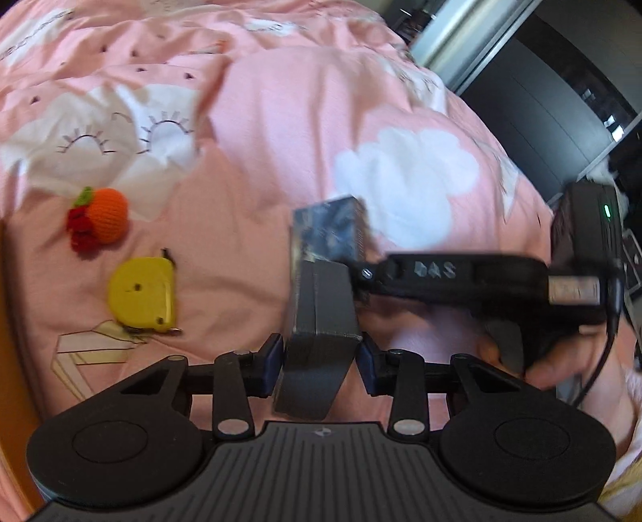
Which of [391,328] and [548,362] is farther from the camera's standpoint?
[391,328]

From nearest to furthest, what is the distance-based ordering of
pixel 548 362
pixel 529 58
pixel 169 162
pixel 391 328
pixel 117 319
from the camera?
pixel 548 362 → pixel 117 319 → pixel 391 328 → pixel 169 162 → pixel 529 58

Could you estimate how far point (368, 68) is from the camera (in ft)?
1.095

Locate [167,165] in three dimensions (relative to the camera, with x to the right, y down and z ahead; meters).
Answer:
(-0.142, -0.094, 0.236)

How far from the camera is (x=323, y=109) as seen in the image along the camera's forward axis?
0.256m

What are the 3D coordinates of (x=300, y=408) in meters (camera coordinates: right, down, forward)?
(-0.012, 0.073, 0.143)

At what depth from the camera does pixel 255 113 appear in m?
0.260

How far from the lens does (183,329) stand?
179 millimetres

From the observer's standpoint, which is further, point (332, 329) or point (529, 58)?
point (529, 58)

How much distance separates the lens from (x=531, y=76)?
1173 millimetres

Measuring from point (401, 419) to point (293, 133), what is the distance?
255 mm

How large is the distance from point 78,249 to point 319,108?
237 millimetres

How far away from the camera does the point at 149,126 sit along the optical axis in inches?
9.05

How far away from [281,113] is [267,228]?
0.116m

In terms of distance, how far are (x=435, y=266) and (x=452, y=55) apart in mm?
2057

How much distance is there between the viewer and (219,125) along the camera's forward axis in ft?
0.869

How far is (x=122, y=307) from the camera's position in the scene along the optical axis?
15.9 cm

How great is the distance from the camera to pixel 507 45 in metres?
1.184

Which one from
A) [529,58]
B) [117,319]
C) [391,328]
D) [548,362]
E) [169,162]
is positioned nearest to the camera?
[548,362]

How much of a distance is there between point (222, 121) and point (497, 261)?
0.273 metres

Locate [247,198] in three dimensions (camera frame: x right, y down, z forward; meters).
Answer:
(-0.066, -0.060, 0.252)

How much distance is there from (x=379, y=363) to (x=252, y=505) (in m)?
0.071

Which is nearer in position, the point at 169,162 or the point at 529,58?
the point at 169,162
